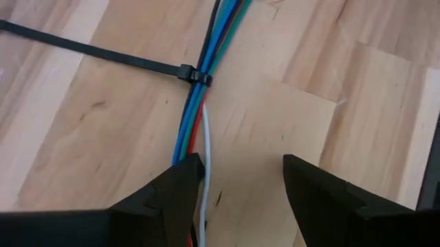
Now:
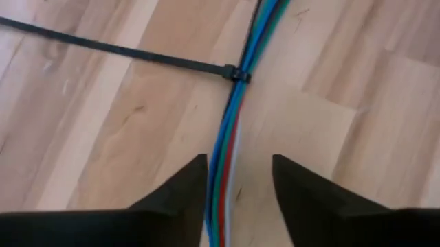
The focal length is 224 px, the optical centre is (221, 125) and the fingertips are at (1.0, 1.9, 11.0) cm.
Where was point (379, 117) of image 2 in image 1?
[358, 110]
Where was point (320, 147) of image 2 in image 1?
[303, 143]
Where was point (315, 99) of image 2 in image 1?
[295, 91]
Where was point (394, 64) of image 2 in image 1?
[369, 56]
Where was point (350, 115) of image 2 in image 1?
[331, 108]
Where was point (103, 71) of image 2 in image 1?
[48, 64]
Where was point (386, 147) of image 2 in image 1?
[366, 141]
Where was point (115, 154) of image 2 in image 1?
[71, 155]
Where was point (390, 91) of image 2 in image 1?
[367, 83]
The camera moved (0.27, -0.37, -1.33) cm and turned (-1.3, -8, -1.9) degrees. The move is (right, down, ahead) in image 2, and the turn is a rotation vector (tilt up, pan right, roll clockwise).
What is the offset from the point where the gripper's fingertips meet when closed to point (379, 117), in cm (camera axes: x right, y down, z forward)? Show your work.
Match in image 1: (358, 110)
Lens distortion: small
With the camera's turn undone = (358, 110) rotated by (1.3, 8, 1.9) degrees = (406, 109)
Parallax in x = 406 - 379 = 27 px
Pixels from centre = 406 - 221 = 185 px
Depth = (focal length × move right - pixels from centre × move ahead) / parallax = (224 × 0.27 - 185 × (-1.33)) / 27 = (60.48 - (-246.05)) / 27 = 306.53 / 27 = 11.4 cm
Right of the camera = (x - centre x) × depth / focal length = (379 - 221) × 11.4 / 224 = 8.0 cm
Down from the camera = (y - centre y) × depth / focal length = (117 - 125) × 11.4 / 224 = -0.4 cm
From the fingertips = (right, down, depth) - fingertips = (8.0, -0.4, 11.4) - (1.0, 1.9, 11.0) = (7.0, -2.3, 0.4) cm
Is that point where the fingertips would close? no
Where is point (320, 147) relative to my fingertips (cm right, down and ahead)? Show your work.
Match in image 1: (303, 143)
Lens distortion: small
With the camera's turn undone = (303, 143) rotated by (1.3, 8, 1.9) degrees = (340, 142)
Parallax in x = 340 - 320 = 20 px
Pixels from centre = 340 - 221 = 119 px
Depth = (focal length × move right - pixels from centre × move ahead) / parallax = (224 × 0.27 - 119 × (-1.33)) / 20 = (60.48 - (-158.27)) / 20 = 218.75 / 20 = 10.9 cm
Right of the camera = (x - centre x) × depth / focal length = (320 - 221) × 10.9 / 224 = 4.8 cm
Down from the camera = (y - centre y) × depth / focal length = (147 - 125) × 10.9 / 224 = 1.1 cm
From the fingertips = (right, down, depth) - fingertips = (4.8, 1.1, 10.9) - (1.0, 1.9, 11.0) = (3.8, -0.8, -0.1) cm
Is that point where the fingertips would close? maybe
